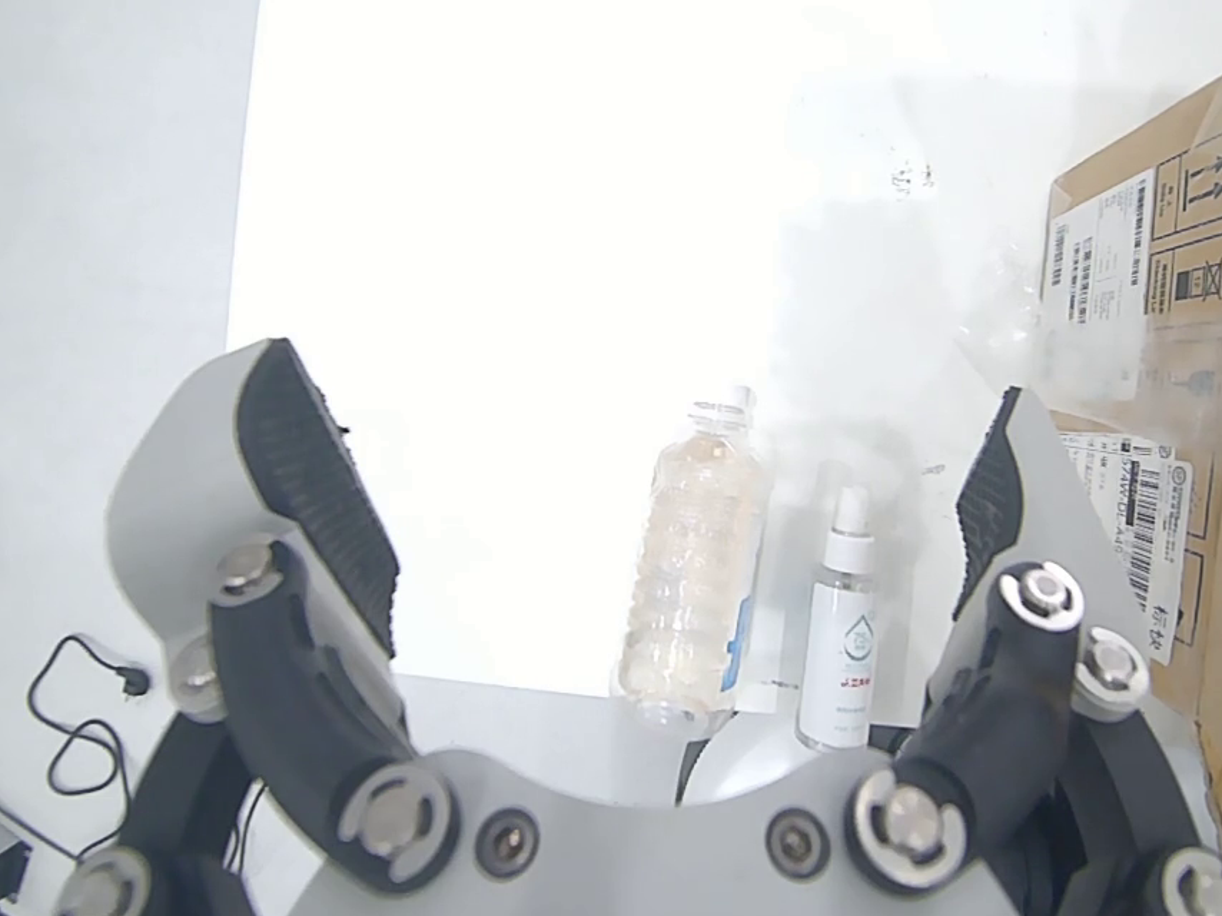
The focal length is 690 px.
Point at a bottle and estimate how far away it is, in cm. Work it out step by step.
Pixel: (696, 571)
Edges: (642, 543), (756, 562)
Span in pixels = √((756 - 642)² + (562 - 543)²) = 116 px
Physical span ≈ 6.1 cm
Depth = focal length × physical span / span in pixels = 690 × 6.1 / 116 = 36.3 cm
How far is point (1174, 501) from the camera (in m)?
0.249
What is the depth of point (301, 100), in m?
0.420
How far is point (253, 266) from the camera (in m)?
0.420
